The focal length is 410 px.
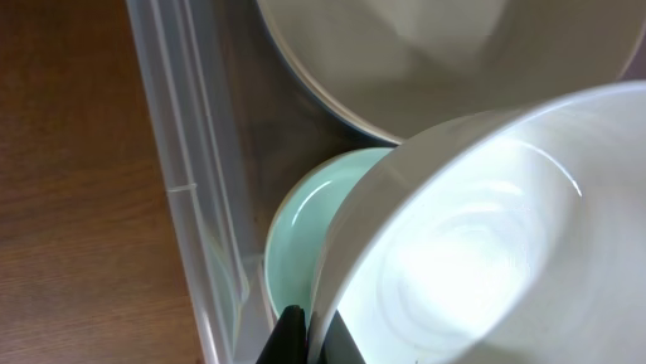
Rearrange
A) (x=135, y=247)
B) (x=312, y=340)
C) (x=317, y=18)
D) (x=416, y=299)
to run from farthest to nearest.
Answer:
(x=135, y=247)
(x=317, y=18)
(x=416, y=299)
(x=312, y=340)

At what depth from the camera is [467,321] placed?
0.130 metres

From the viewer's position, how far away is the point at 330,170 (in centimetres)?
20.9

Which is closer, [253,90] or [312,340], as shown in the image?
[312,340]

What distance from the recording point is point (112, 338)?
257 mm

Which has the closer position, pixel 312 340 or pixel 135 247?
pixel 312 340

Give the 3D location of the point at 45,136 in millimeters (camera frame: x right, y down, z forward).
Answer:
(-167, -27, 241)

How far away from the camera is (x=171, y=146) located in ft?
0.831

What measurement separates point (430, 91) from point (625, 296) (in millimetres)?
147

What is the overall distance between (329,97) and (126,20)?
0.153m

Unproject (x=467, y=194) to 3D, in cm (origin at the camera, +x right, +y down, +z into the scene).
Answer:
(4.1, 0.4, 11.6)

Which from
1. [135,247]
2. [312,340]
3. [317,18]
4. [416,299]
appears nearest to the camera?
[312,340]

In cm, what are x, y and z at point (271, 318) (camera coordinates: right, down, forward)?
(-3.4, 9.0, 27.1)

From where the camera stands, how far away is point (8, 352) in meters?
0.248

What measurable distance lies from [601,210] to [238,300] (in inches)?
8.36

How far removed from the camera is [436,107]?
22.9 cm

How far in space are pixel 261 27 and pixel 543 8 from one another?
16.7 centimetres

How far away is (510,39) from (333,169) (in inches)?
5.27

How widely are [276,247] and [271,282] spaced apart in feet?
0.060

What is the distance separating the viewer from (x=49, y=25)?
236 millimetres

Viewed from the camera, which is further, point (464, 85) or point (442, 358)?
point (464, 85)

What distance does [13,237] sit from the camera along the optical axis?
0.243 m

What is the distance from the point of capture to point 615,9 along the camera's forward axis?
21.3cm
